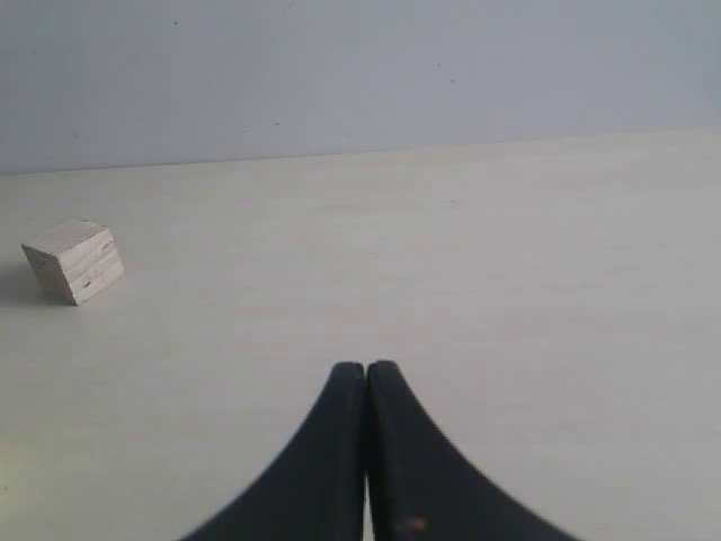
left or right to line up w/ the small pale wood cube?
Left.
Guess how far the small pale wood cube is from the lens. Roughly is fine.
446 millimetres.
